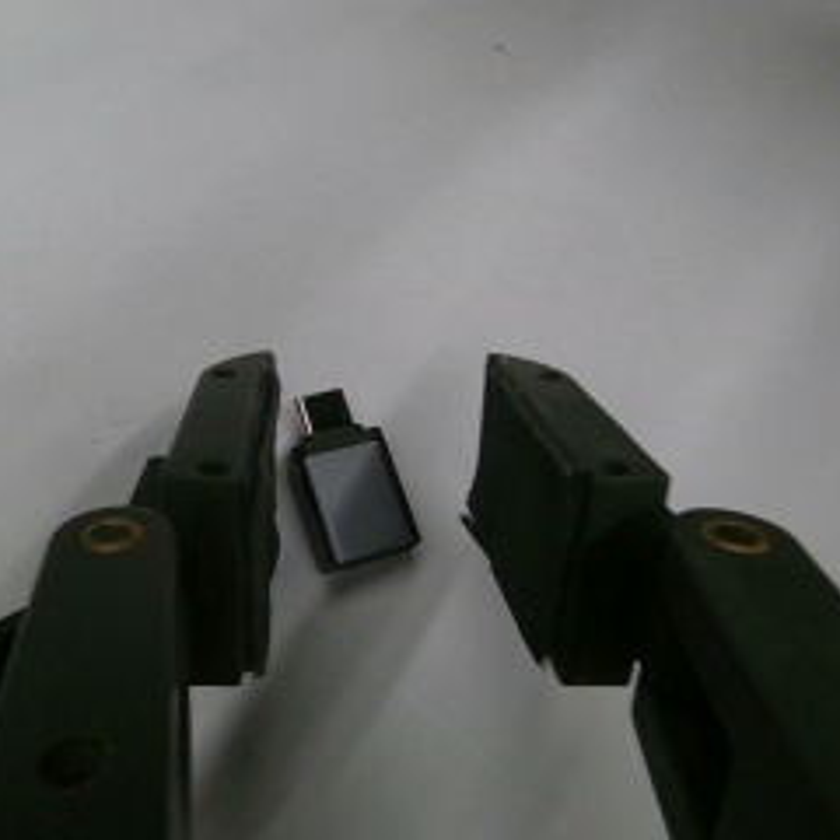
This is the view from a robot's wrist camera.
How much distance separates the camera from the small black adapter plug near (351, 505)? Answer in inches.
Roughly 4.3 inches from the viewpoint.

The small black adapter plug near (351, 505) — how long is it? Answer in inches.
I'd guess 1.1 inches.

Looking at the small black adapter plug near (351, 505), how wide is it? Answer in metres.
That'd be about 0.014 metres.

